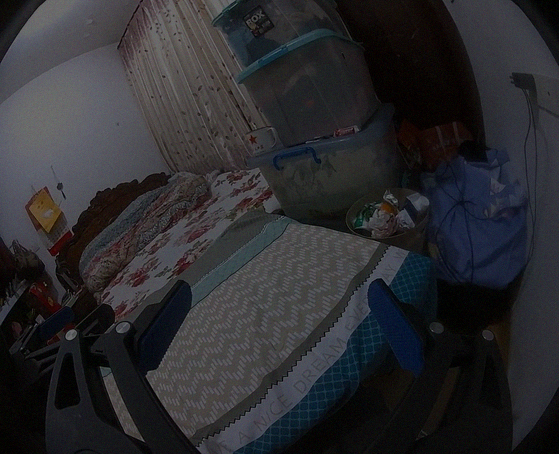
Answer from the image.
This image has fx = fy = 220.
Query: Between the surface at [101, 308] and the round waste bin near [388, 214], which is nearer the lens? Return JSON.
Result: {"result": "surface at [101, 308]"}
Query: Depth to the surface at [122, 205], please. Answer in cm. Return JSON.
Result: {"result_cm": 191.9}
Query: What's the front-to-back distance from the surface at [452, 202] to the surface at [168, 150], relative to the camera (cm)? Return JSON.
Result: {"result_cm": 163.3}
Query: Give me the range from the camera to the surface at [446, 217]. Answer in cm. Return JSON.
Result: {"result_cm": 53.5}
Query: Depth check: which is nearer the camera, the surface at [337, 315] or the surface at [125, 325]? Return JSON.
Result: {"result": "surface at [125, 325]"}
